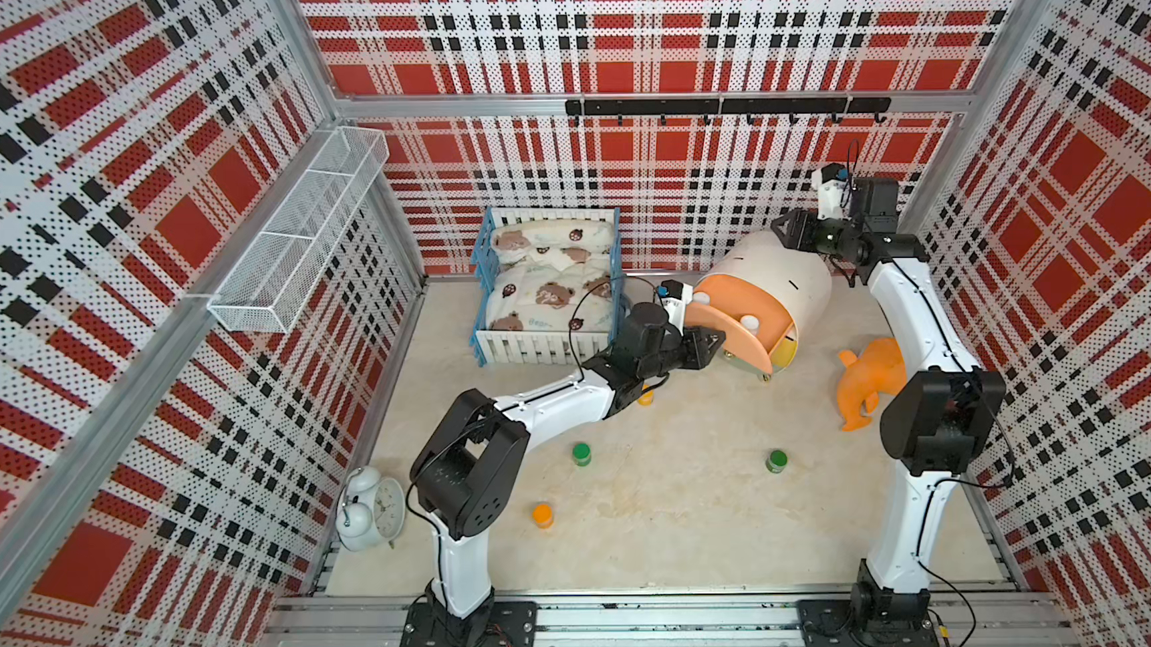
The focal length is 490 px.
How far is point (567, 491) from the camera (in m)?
0.895
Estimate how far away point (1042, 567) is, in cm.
79.9
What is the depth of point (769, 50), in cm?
85.8
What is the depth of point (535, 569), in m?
0.805
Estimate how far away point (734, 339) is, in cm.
82.3
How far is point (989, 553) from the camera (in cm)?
82.5
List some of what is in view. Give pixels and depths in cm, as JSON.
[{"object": "orange paint can", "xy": [543, 518], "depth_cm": 83.2}, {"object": "green paint can", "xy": [581, 453], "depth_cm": 90.2}, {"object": "black hook rail", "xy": [575, 109], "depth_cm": 89.7}]
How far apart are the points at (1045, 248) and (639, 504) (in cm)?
79.5
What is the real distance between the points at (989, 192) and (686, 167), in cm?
57.6
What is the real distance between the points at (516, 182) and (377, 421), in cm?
58.9
